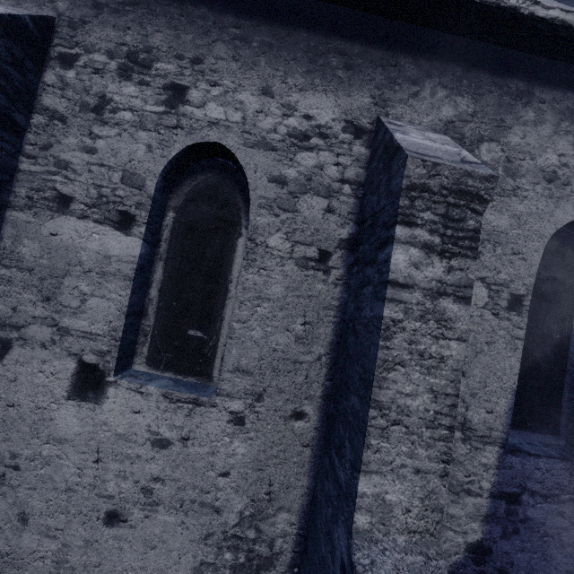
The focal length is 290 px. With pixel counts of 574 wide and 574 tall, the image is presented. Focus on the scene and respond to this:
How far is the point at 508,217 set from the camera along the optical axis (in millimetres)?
3236

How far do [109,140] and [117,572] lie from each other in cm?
443

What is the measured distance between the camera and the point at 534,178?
10.7 ft

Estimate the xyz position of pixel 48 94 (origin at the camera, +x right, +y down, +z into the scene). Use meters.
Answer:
(-2.52, -2.04, 3.04)

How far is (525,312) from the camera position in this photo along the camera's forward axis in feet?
10.5

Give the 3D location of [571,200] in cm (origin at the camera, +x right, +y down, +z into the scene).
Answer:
(326, -99, 328)

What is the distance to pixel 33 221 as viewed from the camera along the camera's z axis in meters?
2.98

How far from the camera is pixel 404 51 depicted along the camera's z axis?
3.26 m

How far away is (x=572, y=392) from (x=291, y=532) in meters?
3.75

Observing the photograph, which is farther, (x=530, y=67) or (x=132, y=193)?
(x=530, y=67)

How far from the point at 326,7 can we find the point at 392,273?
3.28 metres

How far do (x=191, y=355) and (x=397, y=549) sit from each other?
2.55 meters

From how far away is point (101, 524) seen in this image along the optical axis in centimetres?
289

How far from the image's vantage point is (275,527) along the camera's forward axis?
2.97m

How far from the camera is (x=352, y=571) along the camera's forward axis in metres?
1.78

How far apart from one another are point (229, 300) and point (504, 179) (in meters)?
3.44

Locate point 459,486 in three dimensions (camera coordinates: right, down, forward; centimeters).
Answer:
(186, 215, 309)

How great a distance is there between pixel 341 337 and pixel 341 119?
2400mm

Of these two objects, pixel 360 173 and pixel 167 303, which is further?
pixel 167 303

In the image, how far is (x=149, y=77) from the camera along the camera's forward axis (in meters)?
3.10

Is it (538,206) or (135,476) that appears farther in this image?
(538,206)
